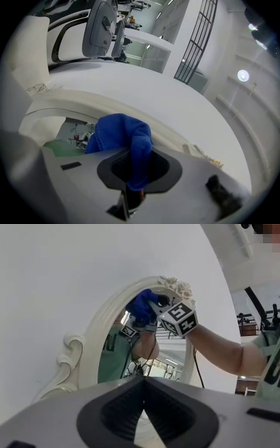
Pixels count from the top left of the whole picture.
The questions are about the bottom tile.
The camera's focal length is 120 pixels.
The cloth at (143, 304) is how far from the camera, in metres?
0.393 m
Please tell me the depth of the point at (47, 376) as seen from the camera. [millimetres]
246 mm
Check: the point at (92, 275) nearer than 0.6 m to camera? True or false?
true
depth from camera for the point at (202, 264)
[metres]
0.774 m
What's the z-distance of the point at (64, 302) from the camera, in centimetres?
26.4 cm
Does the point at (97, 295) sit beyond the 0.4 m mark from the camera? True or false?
false
